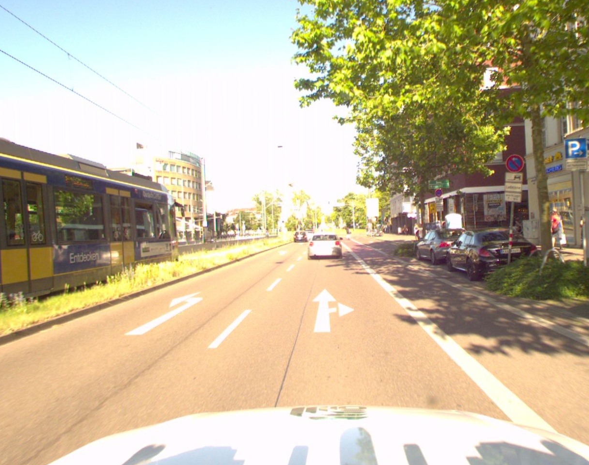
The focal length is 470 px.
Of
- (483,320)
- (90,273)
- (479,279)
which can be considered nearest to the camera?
(483,320)

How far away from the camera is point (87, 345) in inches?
255

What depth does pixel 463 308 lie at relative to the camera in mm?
8693

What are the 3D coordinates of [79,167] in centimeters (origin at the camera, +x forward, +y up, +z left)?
(1201, 161, 530)

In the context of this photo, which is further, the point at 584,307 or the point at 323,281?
the point at 323,281

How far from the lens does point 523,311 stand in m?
8.05

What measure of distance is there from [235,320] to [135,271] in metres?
6.87

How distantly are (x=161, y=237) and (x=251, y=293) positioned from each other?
261 inches

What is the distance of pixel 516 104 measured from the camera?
7.87 m

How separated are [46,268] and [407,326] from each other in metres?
7.48

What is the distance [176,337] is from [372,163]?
22.4m

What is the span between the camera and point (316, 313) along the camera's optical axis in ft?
27.4

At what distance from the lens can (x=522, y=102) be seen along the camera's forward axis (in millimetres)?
7807

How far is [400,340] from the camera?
6283 millimetres

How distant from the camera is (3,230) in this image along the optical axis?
8770mm

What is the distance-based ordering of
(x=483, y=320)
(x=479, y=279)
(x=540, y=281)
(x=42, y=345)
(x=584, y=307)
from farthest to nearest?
(x=479, y=279), (x=540, y=281), (x=584, y=307), (x=483, y=320), (x=42, y=345)

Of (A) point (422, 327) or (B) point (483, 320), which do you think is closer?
(A) point (422, 327)

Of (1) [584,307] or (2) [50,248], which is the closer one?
(1) [584,307]

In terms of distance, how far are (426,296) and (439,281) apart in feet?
9.92

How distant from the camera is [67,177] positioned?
435 inches

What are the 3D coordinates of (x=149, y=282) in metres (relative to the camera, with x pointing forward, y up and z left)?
(12.99, -1.34, 3.88)

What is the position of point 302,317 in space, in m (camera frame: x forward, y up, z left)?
(8.04, -1.43, -0.18)

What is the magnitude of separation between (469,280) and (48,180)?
10.9 metres
